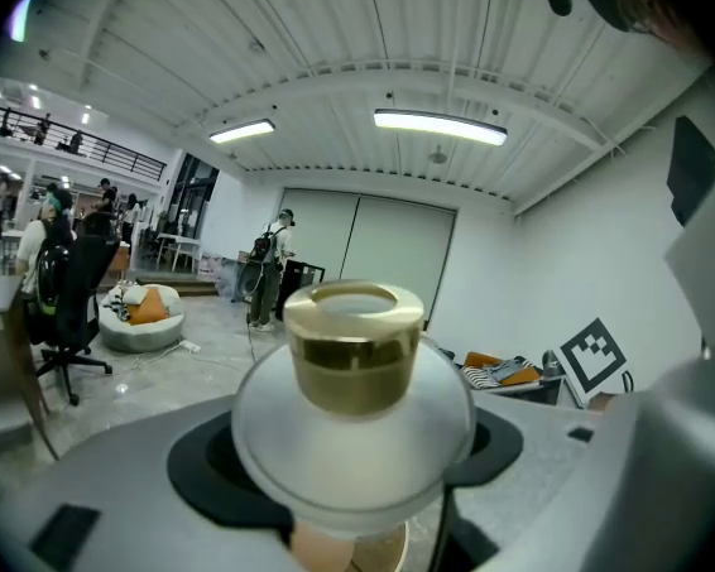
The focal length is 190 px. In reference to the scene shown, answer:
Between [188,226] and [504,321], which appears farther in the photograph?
[188,226]

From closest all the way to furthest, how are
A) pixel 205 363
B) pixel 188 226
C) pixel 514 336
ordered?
pixel 205 363 → pixel 514 336 → pixel 188 226

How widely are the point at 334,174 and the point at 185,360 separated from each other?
351.1cm

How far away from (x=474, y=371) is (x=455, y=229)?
215.9 cm

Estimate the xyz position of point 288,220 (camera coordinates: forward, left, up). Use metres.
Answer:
(2.388, 0.909, 0.882)

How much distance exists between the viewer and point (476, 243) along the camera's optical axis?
278.0 centimetres

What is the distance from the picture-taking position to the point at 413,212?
10.472 feet

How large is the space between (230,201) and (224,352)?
378.2 centimetres

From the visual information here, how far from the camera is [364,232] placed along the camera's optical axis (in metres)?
3.383

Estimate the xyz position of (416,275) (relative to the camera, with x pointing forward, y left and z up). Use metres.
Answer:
(3.174, -0.997, 0.176)

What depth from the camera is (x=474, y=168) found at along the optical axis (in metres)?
2.174

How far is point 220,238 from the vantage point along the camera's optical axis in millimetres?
3763

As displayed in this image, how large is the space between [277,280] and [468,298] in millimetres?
2858

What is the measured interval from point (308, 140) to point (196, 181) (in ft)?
14.934

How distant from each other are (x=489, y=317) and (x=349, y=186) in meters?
3.227

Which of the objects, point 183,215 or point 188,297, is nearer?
point 188,297

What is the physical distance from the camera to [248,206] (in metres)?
3.623

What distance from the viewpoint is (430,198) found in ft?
9.558

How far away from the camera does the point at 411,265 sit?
3199mm

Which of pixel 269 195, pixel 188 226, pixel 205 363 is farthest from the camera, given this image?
pixel 188 226

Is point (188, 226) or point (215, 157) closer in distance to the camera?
point (215, 157)

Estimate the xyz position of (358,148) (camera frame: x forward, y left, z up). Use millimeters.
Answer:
(2453, -22, 2007)

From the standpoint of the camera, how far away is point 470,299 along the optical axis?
9.175 ft
